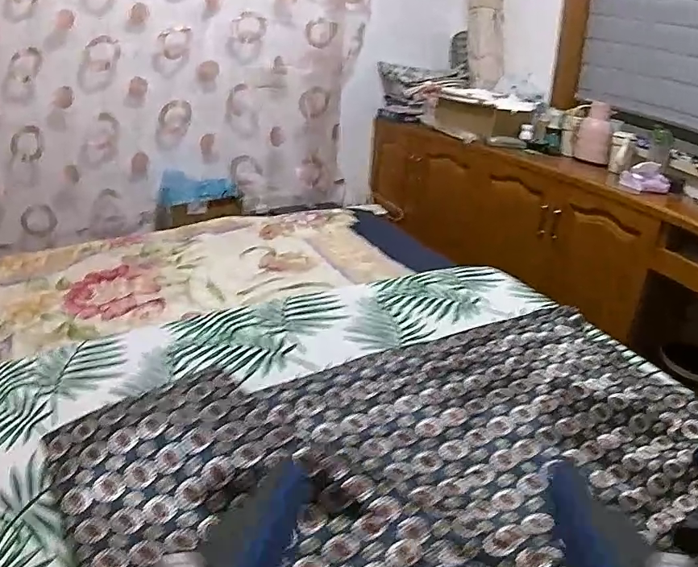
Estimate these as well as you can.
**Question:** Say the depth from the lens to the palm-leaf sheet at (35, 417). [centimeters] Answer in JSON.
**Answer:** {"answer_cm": 30}

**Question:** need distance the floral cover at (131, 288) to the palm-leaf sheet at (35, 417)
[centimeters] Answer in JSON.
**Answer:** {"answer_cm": 83}

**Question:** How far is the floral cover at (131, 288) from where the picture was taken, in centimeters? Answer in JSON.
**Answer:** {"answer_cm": 108}

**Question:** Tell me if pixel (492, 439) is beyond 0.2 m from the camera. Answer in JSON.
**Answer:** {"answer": true}

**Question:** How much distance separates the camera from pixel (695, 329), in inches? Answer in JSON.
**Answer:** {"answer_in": 51}

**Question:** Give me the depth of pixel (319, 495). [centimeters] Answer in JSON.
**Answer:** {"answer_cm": 25}

